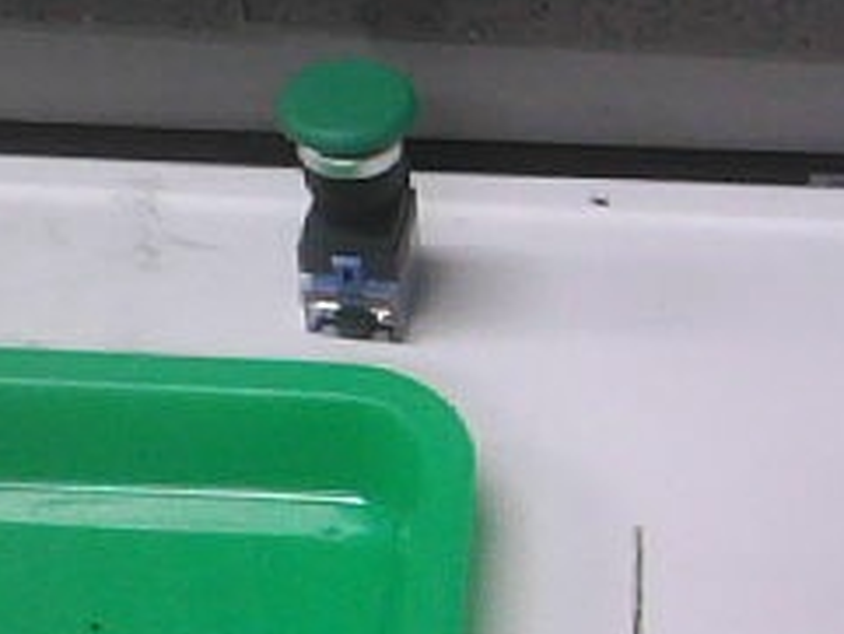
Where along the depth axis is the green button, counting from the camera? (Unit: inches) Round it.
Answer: 18 inches
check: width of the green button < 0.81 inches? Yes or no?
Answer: No
